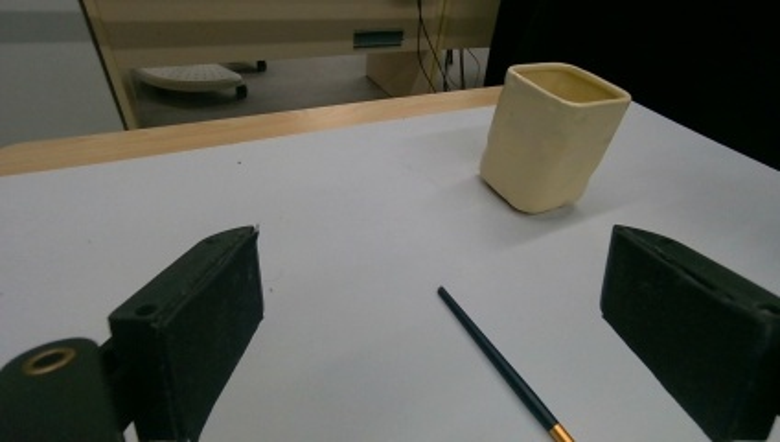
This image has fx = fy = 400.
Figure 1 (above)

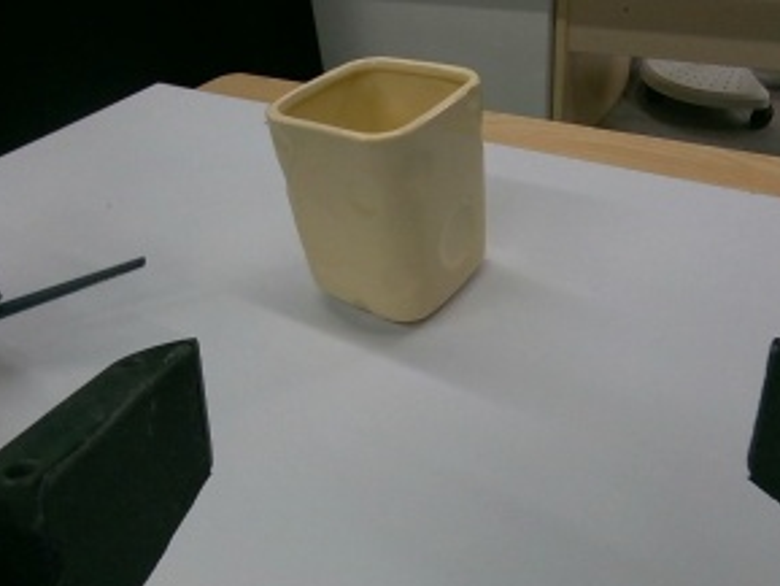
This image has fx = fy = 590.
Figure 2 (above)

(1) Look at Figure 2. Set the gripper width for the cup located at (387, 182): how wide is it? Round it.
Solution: 10cm.
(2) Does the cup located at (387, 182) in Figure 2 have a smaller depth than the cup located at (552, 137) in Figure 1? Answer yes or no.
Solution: Yes.
